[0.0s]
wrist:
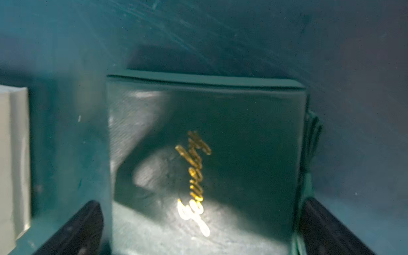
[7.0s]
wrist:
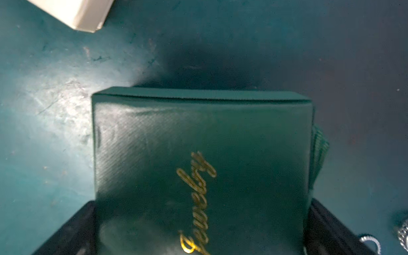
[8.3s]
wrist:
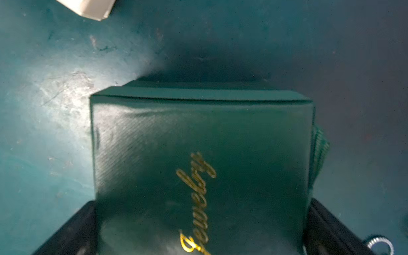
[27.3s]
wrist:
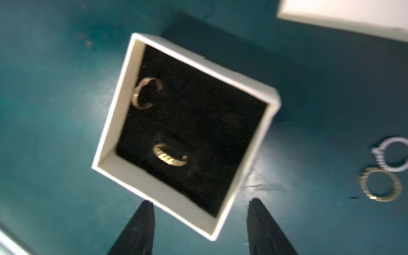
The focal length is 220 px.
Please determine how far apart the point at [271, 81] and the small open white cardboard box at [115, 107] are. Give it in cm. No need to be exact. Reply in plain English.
I get 10 centimetres.
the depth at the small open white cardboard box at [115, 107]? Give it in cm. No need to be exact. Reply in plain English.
The small open white cardboard box at [115, 107] sits about 13 centimetres away.
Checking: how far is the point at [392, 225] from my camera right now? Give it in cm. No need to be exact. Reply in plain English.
Depth: 15 centimetres.
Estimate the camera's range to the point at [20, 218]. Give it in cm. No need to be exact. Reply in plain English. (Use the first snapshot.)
14 centimetres from the camera.
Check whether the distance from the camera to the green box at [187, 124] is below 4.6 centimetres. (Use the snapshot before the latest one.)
no
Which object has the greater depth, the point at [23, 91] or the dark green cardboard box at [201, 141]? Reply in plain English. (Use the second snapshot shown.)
I'd go with the point at [23, 91].
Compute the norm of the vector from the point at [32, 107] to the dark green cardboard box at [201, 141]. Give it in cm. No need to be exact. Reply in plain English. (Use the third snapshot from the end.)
Around 12 centimetres, point to point.
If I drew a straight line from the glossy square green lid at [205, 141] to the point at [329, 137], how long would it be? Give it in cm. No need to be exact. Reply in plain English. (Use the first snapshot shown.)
They're about 6 centimetres apart.
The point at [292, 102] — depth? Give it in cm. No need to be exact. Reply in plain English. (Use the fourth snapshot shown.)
Around 14 centimetres.
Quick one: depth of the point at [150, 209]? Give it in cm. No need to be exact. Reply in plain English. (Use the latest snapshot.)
About 10 centimetres from the camera.
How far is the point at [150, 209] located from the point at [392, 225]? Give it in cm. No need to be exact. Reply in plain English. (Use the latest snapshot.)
15 centimetres
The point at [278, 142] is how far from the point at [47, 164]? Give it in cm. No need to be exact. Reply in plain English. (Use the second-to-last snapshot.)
Estimated: 14 centimetres.
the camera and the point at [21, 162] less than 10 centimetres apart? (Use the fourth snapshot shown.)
no
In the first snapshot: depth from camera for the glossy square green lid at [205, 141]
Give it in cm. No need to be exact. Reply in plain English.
The depth is 9 centimetres.
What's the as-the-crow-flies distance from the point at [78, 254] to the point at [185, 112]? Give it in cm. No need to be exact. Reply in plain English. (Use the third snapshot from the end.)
Looks like 6 centimetres.
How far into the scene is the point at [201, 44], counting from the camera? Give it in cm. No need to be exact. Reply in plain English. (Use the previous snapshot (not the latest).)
About 13 centimetres.
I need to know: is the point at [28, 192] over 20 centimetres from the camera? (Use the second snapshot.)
no
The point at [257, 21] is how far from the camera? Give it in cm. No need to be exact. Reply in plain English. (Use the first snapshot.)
The point at [257, 21] sits about 10 centimetres away.
